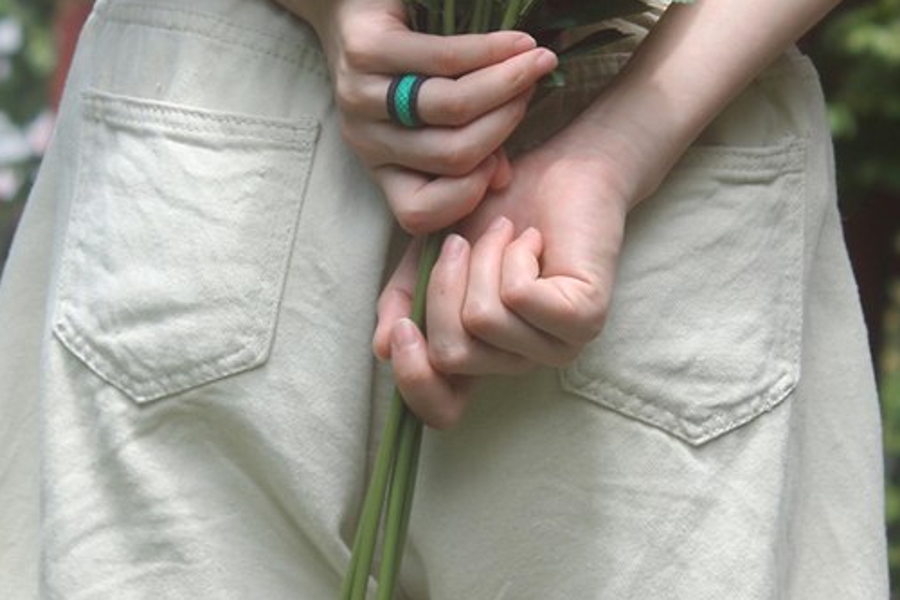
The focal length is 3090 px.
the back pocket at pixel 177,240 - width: 0.10 m
